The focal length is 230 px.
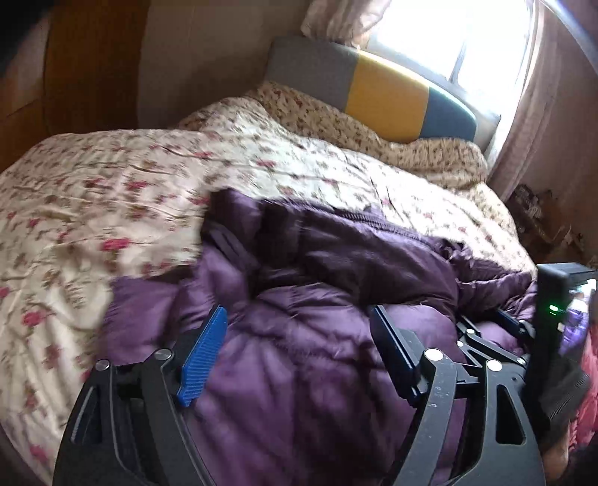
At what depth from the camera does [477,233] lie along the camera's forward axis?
1.330ft

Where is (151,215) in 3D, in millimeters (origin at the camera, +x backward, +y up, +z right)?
(-204, 37, -153)

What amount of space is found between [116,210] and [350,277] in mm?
247

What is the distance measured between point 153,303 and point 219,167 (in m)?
0.245

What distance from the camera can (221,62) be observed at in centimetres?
93.2

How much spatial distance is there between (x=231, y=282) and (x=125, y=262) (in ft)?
0.366

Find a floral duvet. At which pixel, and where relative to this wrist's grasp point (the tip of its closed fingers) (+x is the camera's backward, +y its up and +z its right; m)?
(112, 194), offset (-0.079, 0.104, -0.229)

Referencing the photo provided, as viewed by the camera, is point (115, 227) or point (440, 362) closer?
point (440, 362)

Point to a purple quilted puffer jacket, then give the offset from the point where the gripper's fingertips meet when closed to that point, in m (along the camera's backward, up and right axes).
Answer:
(336, 269), offset (-0.014, 0.023, 0.024)

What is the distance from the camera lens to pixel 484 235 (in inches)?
16.23

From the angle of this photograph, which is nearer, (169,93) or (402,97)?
(402,97)

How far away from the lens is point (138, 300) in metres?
0.109

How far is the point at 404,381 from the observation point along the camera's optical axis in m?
0.070

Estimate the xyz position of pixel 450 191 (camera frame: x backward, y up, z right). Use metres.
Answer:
(-0.886, 0.276, 0.706)

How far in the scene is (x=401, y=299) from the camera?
0.481 ft

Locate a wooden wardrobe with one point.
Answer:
(86,64)

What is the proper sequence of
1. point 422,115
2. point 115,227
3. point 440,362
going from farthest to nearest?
point 422,115, point 115,227, point 440,362

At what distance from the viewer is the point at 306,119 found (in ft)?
2.782

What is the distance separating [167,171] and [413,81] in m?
1.107

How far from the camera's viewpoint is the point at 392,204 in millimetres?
364
